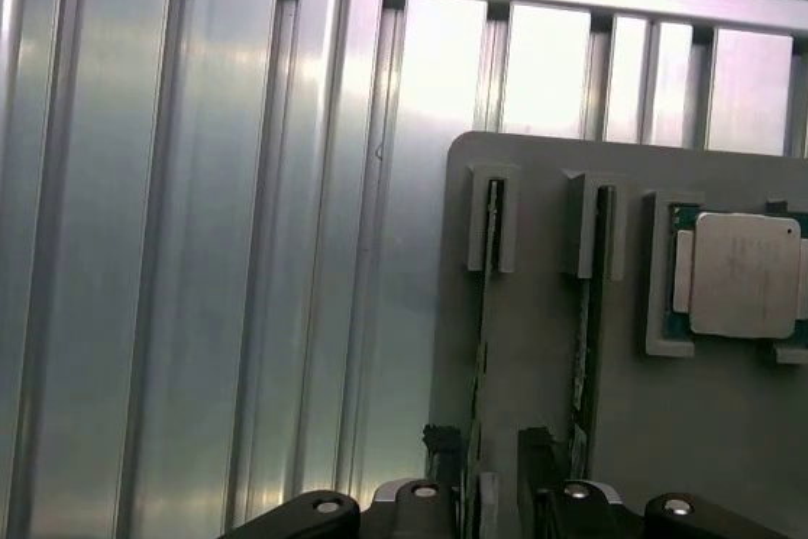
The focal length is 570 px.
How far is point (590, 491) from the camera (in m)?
0.106
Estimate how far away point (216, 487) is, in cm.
21.1
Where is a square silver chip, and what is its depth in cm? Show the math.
Location: (747, 254)
Edges: (740, 338), (750, 215)
Size in the image = √((750 − 740)² + (338 − 215)²) = 123 px
Actual size ≈ 4.3 cm
Depth = focal length × actual size / size in the image = 570 × 4.3 / 123 = 19.9 cm
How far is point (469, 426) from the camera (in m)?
0.205
